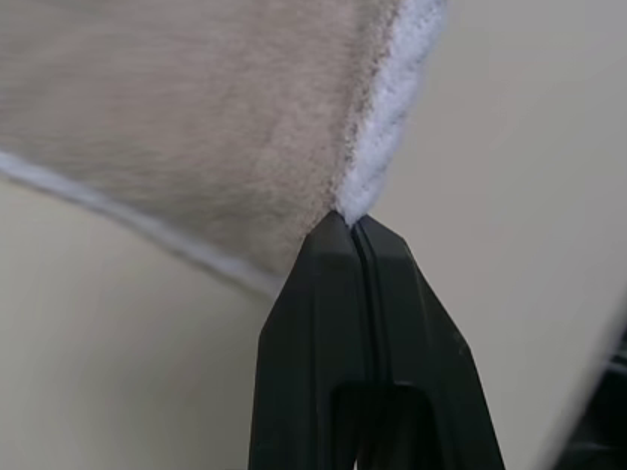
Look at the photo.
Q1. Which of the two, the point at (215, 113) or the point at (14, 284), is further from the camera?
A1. point at (14, 284)

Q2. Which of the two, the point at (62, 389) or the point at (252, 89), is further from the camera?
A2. point at (62, 389)

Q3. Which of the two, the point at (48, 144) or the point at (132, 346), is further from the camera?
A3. point at (132, 346)

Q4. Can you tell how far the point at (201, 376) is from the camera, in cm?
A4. 19.7

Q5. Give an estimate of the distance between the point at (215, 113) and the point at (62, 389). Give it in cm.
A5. 11.3

